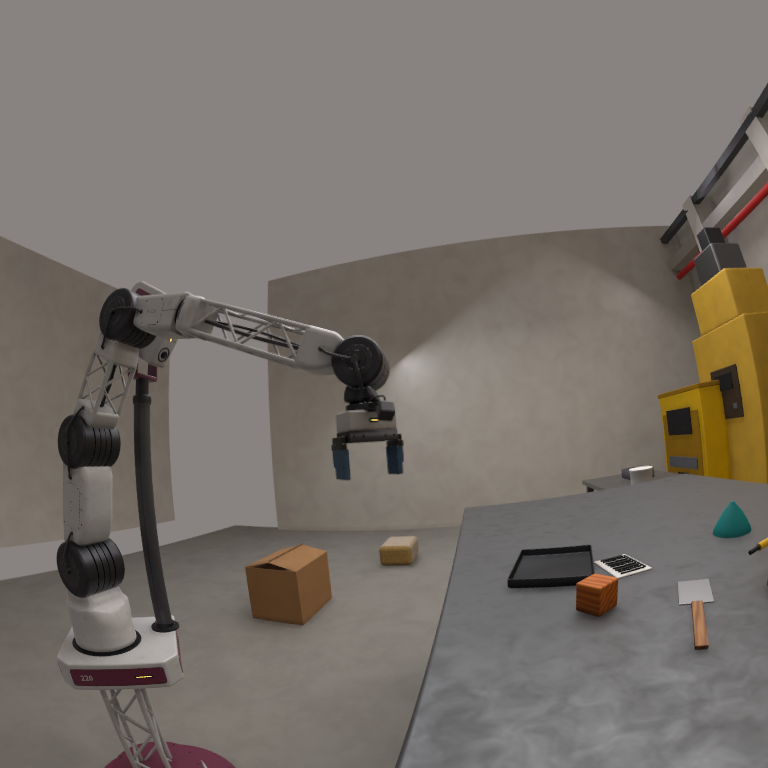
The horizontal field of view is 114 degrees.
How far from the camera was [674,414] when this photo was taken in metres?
3.365

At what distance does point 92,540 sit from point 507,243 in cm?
615.5

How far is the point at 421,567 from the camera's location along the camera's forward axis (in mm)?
3472

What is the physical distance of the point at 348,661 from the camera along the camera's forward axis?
176.3 cm

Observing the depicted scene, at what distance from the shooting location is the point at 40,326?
13.522 ft

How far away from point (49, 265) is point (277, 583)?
5.867 metres

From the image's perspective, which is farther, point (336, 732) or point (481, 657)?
point (336, 732)

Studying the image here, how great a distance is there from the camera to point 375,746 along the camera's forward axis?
3.383ft

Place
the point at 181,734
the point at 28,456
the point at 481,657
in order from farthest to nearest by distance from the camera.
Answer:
the point at 28,456
the point at 181,734
the point at 481,657

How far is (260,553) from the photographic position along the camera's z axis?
168.77 inches

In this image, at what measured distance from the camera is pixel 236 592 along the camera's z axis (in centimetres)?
288.4

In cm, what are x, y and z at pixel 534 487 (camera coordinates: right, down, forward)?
(211.7, 145.6, 501.3)

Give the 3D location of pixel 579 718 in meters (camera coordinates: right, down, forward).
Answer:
(0.226, 0.386, 0.284)

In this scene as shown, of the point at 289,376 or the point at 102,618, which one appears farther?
the point at 289,376

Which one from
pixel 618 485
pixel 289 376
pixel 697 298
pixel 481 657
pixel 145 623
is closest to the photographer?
pixel 481 657

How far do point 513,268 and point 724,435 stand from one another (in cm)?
386.1

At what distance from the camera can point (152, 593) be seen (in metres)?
0.859

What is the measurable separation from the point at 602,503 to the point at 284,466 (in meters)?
5.239

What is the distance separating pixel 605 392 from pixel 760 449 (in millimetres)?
2800

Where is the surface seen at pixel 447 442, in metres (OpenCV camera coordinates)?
(0.905, 0.834, 5.407)

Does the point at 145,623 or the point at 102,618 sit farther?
the point at 145,623

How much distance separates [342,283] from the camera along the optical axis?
617.4cm

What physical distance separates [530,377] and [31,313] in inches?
294.71
